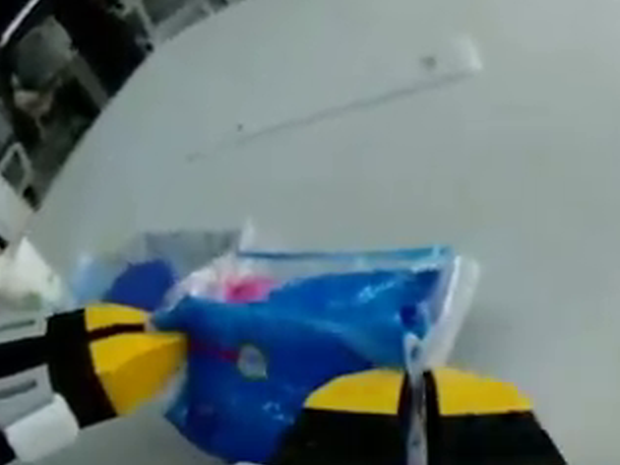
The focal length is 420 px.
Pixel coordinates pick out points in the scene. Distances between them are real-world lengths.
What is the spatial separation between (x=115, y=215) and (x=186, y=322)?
0.324 metres

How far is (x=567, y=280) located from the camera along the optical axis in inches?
6.54

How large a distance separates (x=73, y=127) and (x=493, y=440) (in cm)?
453.0

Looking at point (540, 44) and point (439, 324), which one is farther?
point (540, 44)

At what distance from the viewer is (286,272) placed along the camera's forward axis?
19.6 centimetres

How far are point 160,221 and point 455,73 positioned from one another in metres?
0.294

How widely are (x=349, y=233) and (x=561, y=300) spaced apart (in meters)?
0.131

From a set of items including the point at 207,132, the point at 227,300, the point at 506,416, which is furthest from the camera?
the point at 207,132

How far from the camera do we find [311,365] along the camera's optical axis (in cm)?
14.6

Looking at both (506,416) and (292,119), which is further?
(292,119)

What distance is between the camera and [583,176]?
191 millimetres

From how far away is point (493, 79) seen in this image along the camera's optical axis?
275 millimetres

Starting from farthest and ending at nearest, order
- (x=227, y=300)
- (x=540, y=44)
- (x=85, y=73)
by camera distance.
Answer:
(x=85, y=73) > (x=540, y=44) > (x=227, y=300)

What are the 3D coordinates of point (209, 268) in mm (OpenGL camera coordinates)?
(-51, -19, -205)

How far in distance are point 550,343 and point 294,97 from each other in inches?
12.87

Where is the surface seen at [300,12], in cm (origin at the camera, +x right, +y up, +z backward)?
(-2.9, 33.4, -58.1)

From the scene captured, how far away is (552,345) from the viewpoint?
15.4cm

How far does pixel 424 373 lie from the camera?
112 mm

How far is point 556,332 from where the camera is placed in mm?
157

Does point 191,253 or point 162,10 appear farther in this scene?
point 162,10

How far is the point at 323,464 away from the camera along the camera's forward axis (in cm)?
7.1

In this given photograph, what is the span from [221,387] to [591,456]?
152 millimetres

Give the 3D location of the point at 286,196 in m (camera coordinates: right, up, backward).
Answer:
(-0.018, 0.026, -0.307)
